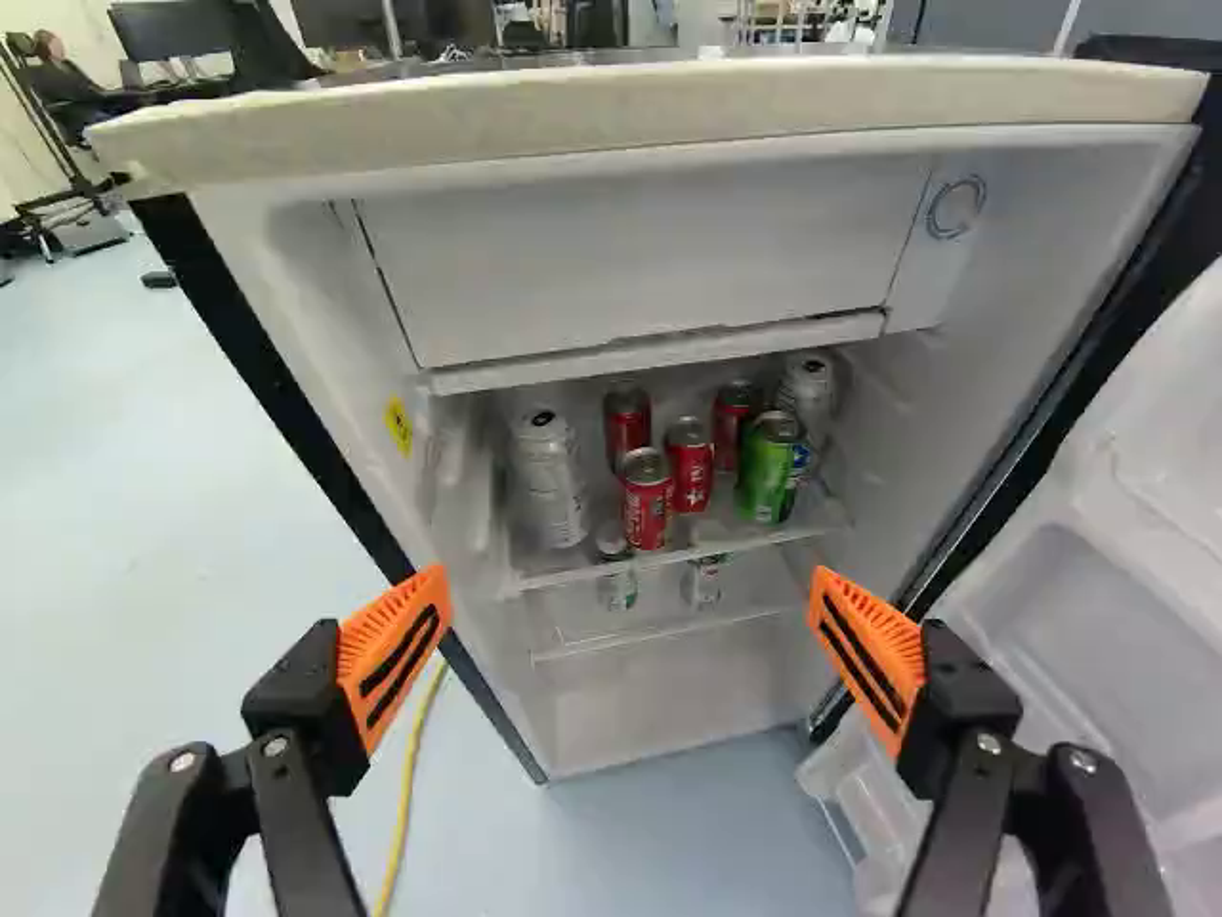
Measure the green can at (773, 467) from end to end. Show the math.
Actual size: about 12.0 cm
Edge pixels: (766, 521), (781, 411)
Apparent size = sqrt((781 - 766)^2 + (521 - 411)^2) = 111 px
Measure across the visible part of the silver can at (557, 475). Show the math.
Actual size: about 5.8 cm
Edge pixels: (519, 483), (579, 472)
Apparent size = sqrt((579 - 519)^2 + (483 - 472)^2) = 61 px
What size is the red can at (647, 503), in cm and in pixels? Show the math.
Actual size: about 11.0 cm
Edge pixels: (647, 447), (647, 549)
Apparent size = 549 - 447 = 102 px
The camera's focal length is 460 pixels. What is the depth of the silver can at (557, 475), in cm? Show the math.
Distance = focal length * actual size / apparent size = 460 * 5.8 / 61 = 43.7 cm
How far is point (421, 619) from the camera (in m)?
0.157
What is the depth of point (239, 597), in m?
0.921
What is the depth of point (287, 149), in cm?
14.6
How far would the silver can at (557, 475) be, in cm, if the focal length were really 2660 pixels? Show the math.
Distance = focal length * actual size / apparent size = 2660 * 5.8 / 61 = 252.9 cm
